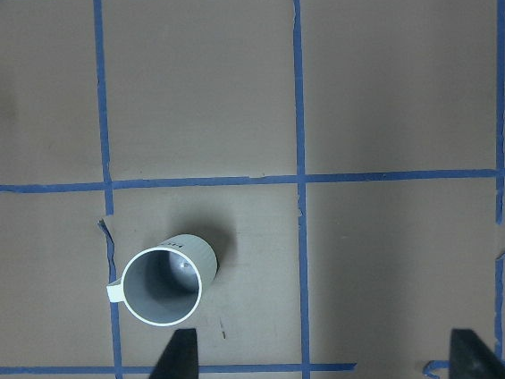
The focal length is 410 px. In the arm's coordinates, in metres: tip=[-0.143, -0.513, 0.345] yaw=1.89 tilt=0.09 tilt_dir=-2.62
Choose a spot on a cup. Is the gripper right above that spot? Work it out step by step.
Cup: pixel (162, 284)
Where the gripper would land: (306, 230)
Gap right in the picture ≈ -0.176 m
Gap up in the picture ≈ -0.060 m
Picture right, in the arm's axes = (cos(yaw), sin(yaw)) = (cos(1.89), sin(1.89)) = (-0.314, 0.949)
Picture up, in the arm's axes = (-sin(yaw), cos(yaw)) = (-0.949, -0.314)
Move = gap right × picture right + gap up × picture up = -0.176 × (-0.314, 0.949) + (-0.060) × (-0.949, -0.314) = (0.112, -0.148) m
Target = tip + move = (-0.143, -0.513) + (0.112, -0.148) = (-0.031, -0.661) m
Distance to move = √(0.112² + (-0.148)²) = 0.186 m
Lined up (within 0.02 m)? 0.186 ≥ 0.02, so no
